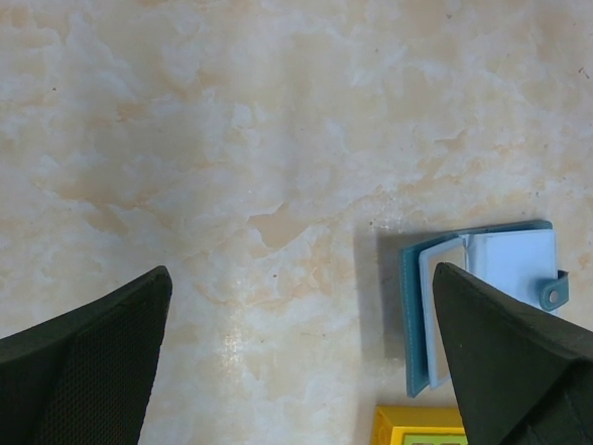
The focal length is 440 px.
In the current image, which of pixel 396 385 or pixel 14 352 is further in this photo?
pixel 396 385

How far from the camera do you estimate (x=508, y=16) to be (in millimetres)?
328

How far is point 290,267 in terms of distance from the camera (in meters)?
0.312

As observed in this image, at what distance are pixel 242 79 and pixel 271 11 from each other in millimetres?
50

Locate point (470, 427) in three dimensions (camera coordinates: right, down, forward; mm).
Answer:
(47, 55, 116)

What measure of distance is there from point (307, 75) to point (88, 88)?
0.143 meters

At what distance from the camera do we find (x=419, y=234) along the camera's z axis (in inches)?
12.92

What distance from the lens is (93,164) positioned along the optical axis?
28.2 cm

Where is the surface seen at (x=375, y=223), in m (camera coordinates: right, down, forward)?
(0.058, 0.001, 0.321)

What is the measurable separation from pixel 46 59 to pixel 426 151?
0.263 metres

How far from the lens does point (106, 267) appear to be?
0.946 feet

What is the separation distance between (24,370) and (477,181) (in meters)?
0.326

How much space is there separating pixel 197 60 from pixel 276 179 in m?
0.095

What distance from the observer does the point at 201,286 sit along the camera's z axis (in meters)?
0.301

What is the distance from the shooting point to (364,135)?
12.36 inches

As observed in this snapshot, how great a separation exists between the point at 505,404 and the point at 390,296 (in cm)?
23.4

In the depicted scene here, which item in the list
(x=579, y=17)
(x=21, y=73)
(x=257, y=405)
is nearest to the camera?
(x=21, y=73)

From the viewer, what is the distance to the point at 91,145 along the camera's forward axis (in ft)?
0.920

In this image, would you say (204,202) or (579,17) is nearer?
(204,202)

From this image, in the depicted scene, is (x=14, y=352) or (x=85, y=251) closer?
(x=14, y=352)

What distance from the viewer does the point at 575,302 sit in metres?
0.361

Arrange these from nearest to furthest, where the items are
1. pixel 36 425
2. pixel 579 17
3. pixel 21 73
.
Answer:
pixel 36 425 → pixel 21 73 → pixel 579 17

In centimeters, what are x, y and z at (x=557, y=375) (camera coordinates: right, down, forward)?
(4.6, 2.7, 7.6)
